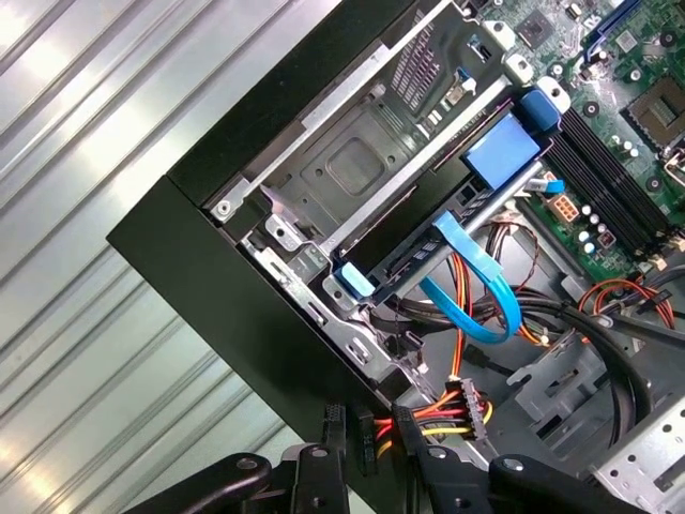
Q1. The spot at pixel (36, 428) and the spot at pixel (476, 102): distance?
A) 21 cm
B) 11 cm
C) 81 cm
D) 41 cm
A1. D

Q2. What depth does the camera see the spot at pixel (255, 115) at?
A) 25 cm
B) 16 cm
A2. B

Q3. The spot at pixel (255, 115) is how far from the spot at pixel (193, 250)?
A) 27 cm
B) 12 cm
C) 6 cm
D) 60 cm
A3. C

Q4. Tell me the distance between the spot at pixel (414, 494) and the spot at pixel (590, 177).
A) 29 cm
B) 126 cm
C) 61 cm
D) 263 cm
A4. A

Q5. How much distance separates the camera from the spot at pixel (590, 177)?
A) 12 cm
B) 19 cm
C) 8 cm
D) 31 cm
A5. D

Q6. What depth does the camera see the spot at pixel (36, 428) at?
A) 11 cm
B) 35 cm
C) 20 cm
D) 61 cm
A6. B

Q7. What's the camera's distance to the spot at pixel (193, 250)?
A) 16 cm
B) 32 cm
A7. A

Q8. Estimate the distance from the camera to the spot at pixel (476, 102).
A) 124 cm
B) 34 cm
C) 18 cm
D) 65 cm
A8. C

